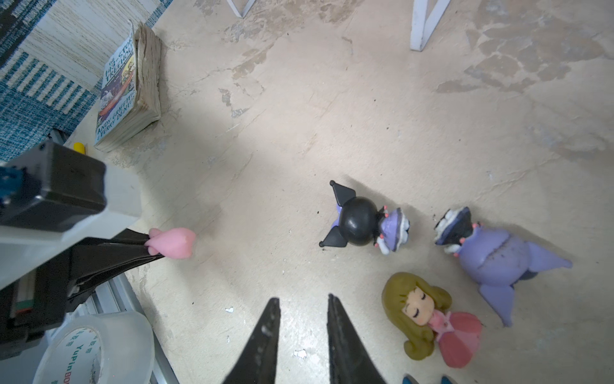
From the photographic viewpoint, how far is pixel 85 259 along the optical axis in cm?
15.3

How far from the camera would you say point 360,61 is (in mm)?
247

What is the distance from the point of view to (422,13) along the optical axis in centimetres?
18.9

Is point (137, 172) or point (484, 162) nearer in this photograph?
point (484, 162)

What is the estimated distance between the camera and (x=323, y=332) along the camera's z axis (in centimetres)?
18.2

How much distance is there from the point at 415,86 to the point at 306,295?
216 mm

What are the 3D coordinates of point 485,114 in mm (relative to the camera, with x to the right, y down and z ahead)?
(157, -60, 186)

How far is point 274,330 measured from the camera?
7.5 cm

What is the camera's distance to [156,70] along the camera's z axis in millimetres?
383

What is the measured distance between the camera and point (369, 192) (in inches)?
7.93

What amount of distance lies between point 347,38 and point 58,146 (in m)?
0.279

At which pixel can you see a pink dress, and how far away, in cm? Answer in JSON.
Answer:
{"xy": [459, 338], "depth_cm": 12.5}

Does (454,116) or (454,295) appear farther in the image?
(454,116)

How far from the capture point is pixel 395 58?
0.764 ft

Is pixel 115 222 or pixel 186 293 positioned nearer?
pixel 115 222

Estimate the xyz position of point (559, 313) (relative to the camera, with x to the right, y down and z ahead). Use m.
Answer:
(0.164, 0.075, 0.138)

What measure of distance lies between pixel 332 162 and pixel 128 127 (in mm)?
341

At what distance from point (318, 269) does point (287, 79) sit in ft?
0.720
